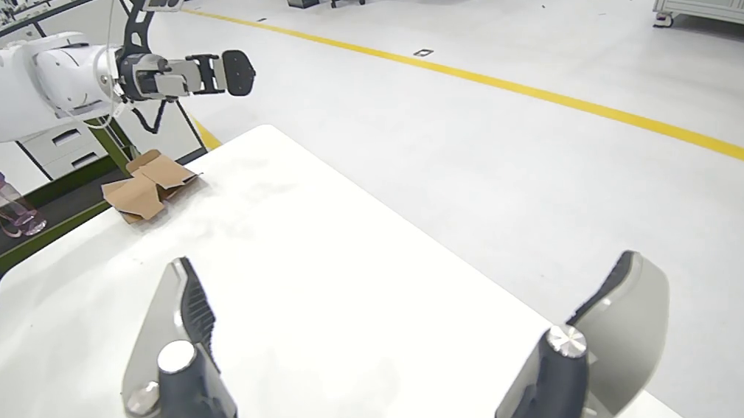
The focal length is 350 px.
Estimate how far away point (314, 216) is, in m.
0.548
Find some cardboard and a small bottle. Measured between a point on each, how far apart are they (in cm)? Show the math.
Cardboard: at (137, 197), depth ~ 59.6 cm
Small bottle: at (19, 219), depth ~ 85.7 cm
Offset across the image ~ 52.9 cm
Depth offset = 85.7 - 59.6 = 26.1 cm
Straight-line distance = sqrt(offset across the image**2 + depth offset**2) = sqrt(52.9**2 + 26.1**2) = 59.0 cm
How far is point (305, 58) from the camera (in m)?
2.539
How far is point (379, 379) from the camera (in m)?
0.363
